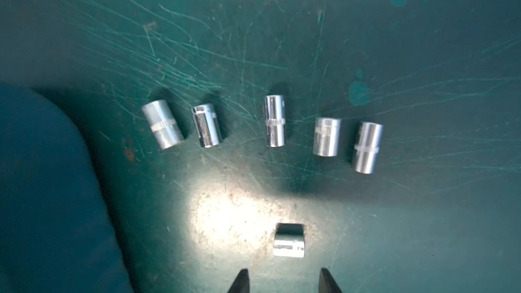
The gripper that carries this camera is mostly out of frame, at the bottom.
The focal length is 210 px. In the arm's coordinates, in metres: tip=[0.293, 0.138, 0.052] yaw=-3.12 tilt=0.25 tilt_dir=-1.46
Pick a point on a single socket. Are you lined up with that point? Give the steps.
Single socket: pixel (288, 240)
Spot straight below the gripper: (280, 248)
Error right in the image ~ 0.004 m
Error up in the image ~ 0.004 m
Image right, in the arm's axes = (cos(yaw), sin(yaw)) = (cos(-3.12), sin(-3.12)) = (-1.000, -0.022)
Image up, in the arm's axes = (-sin(yaw), cos(yaw)) = (0.022, -1.000)
Move = error right * image right + error up * image up = 0.004 * (-1.000, -0.022) + 0.004 * (0.022, -1.000) = (-0.004, -0.004) m
Goal = tip + move = (0.293, 0.138) + (-0.004, -0.004) = (0.289, 0.134) m
Distance to move = sqrt((-0.004)**2 + (-0.004)**2) = 0.006 m
Lined up (within 0.02 m)? 0.006 < 0.02, so yes
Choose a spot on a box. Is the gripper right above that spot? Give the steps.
Box: pixel (46, 199)
Spot straight below the gripper: (280, 248)
Error right in the image ~ -0.104 m
Error up in the image ~ 0.037 m
Image right, in the arm's axes = (cos(yaw), sin(yaw)) = (cos(-3.12), sin(-3.12)) = (-1.000, -0.022)
Image up, in the arm's axes = (-sin(yaw), cos(yaw)) = (0.022, -1.000)
Move = error right * image right + error up * image up = -0.104 * (-1.000, -0.022) + 0.037 * (0.022, -1.000) = (0.105, -0.035) m
Goal = tip + move = (0.293, 0.138) + (0.105, -0.035) = (0.398, 0.103) m
Distance to move = sqrt(0.105**2 + (-0.035)**2) = 0.111 m
Lined up (within 0.02 m)? 0.111 >= 0.02, so no
